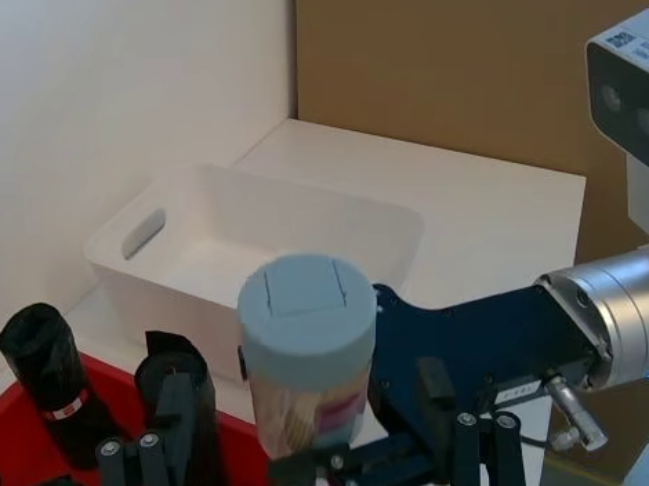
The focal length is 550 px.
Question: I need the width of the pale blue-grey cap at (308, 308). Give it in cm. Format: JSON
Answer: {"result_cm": 4.4}

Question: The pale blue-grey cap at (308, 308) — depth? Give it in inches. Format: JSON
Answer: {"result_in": 7.3}

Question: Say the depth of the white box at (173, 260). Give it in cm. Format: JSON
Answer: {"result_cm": 66.1}

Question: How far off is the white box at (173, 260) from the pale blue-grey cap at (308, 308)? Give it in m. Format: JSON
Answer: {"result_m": 0.497}

